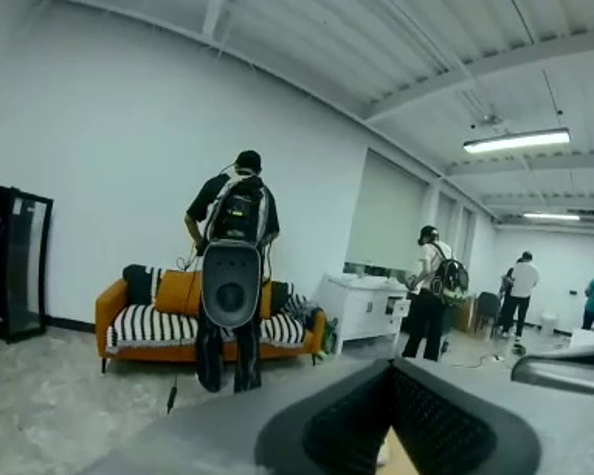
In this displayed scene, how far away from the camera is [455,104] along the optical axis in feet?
6.134

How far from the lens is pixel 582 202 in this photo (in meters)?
1.984

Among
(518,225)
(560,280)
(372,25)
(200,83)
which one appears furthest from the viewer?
(518,225)

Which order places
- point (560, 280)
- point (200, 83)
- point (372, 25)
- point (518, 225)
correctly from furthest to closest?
point (518, 225) > point (560, 280) > point (200, 83) > point (372, 25)

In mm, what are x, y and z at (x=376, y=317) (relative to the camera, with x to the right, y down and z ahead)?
(849, 915, 2456)

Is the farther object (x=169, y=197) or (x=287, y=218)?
(x=287, y=218)

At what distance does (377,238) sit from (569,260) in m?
4.250

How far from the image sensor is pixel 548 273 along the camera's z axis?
2.951m

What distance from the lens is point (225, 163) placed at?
89.11 inches

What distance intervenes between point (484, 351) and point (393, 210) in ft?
8.080

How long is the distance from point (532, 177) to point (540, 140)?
1513 mm

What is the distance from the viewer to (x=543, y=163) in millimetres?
1810

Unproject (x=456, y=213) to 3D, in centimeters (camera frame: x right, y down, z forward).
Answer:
(298.7, -49.4, 374.1)

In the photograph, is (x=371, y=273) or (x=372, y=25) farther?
(x=371, y=273)

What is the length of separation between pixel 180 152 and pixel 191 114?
0.366m

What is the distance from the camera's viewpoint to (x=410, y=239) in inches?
135.28

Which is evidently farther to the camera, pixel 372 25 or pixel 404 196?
pixel 404 196

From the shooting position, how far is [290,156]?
249.1 centimetres

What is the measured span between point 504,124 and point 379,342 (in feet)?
9.437

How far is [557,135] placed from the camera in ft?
3.677

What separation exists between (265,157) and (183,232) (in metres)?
1.034

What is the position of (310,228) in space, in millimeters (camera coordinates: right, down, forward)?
(148, -93, 2627)

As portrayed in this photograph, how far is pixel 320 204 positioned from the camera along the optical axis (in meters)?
2.657
